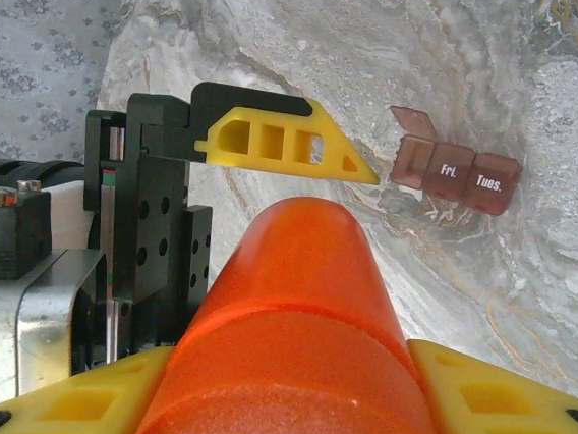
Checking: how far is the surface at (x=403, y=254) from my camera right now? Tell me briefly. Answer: I'd estimate 13.1 inches.
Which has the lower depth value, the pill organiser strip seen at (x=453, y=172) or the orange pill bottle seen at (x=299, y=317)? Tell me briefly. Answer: The orange pill bottle, by the look of it.
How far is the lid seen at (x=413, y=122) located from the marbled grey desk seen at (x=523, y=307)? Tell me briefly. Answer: Roughly 6.0 inches in a straight line.
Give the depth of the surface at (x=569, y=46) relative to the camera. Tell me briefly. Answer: It's 10.3 inches away.
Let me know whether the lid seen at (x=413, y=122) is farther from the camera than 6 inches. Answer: Yes
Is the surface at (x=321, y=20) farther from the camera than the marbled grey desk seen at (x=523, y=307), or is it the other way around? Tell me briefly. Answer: The more distant is the surface at (x=321, y=20).
